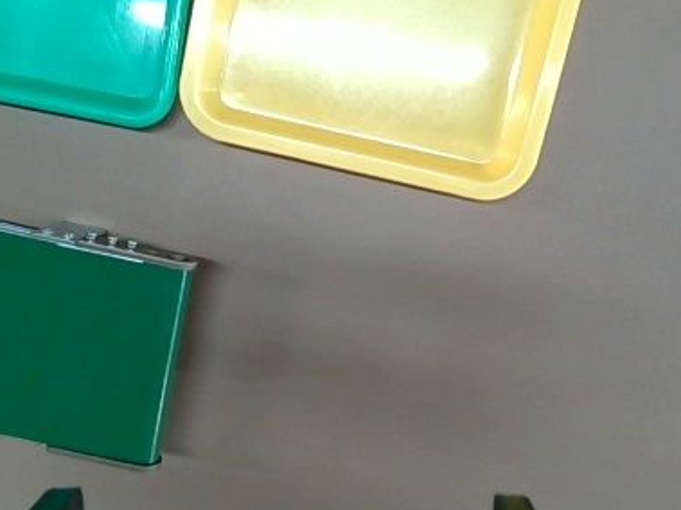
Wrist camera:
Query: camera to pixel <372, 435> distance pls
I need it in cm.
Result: 57.1
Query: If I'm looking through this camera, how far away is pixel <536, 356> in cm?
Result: 55.7
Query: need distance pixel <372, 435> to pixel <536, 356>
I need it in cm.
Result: 14.7
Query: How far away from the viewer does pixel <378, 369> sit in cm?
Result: 56.1
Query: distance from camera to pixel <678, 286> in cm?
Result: 54.5
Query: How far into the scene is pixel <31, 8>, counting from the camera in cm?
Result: 52.0
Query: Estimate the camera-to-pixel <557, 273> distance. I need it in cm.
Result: 54.5
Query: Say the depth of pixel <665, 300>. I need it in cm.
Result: 54.7
